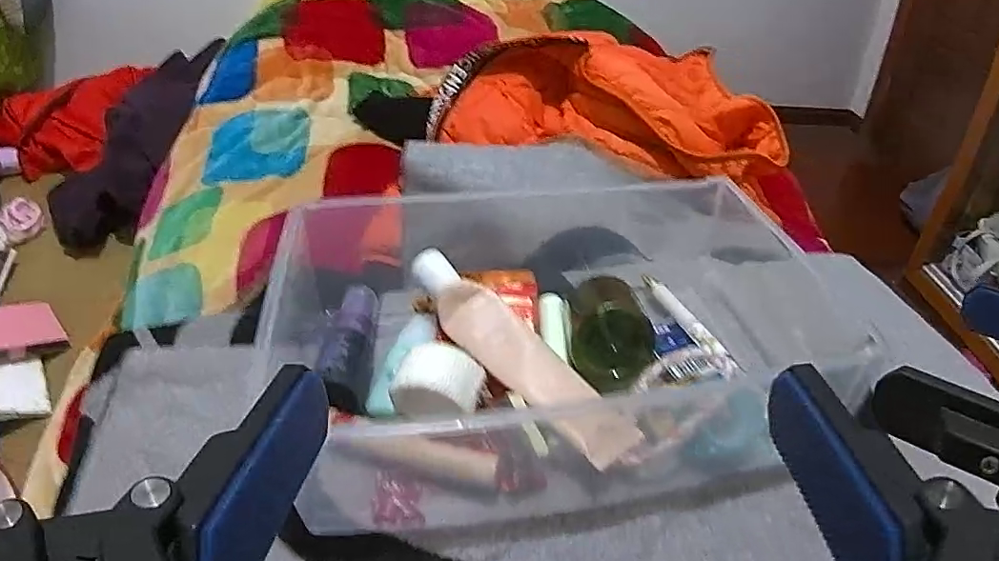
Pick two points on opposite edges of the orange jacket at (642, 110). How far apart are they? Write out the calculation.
Real size ≈ 38.2 cm
Edges: (454, 69), (787, 143)
Size in pixels = sqrt((787 - 454)^2 + (143 - 69)^2) = 341 px
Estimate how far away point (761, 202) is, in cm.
57.1
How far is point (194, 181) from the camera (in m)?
0.567
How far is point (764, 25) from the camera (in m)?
2.071
